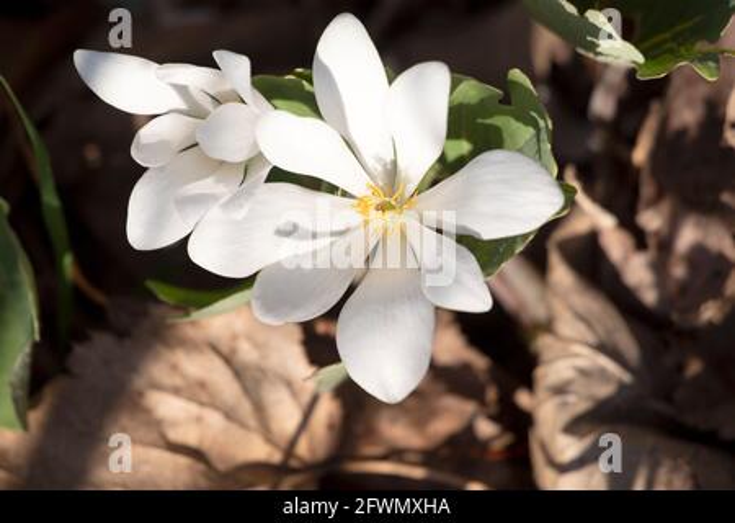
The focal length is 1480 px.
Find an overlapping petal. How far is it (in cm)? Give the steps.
Pixel: (355, 93)
Edge pixels: (334, 20), (383, 185)
Size in pixels = sqrt((383 - 334)^2 + (185 - 20)^2) = 172 px
Real size: about 2.3 cm
Distance = focal length * real size / size in pixels = 1480 * 2.3 / 172 = 19.8 cm
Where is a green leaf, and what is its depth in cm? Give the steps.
Pixel: (497, 133)
Edge pixels: (500, 265), (508, 74)
Size in pixels = sqrt((508 - 500)^2 + (265 - 74)^2) = 191 px
Real size: about 2.7 cm
Distance = focal length * real size / size in pixels = 1480 * 2.7 / 191 = 20.9 cm
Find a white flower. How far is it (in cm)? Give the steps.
Pixel: (376, 211)
Edge pixels: (350, 375), (405, 71)
Size in pixels = sqrt((405 - 350)^2 + (375 - 71)^2) = 309 px
Real size: about 4.1 cm
Distance = focal length * real size / size in pixels = 1480 * 4.1 / 309 = 19.6 cm
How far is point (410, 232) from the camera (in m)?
0.20
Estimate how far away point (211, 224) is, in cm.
19.6
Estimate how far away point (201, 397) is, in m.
0.25
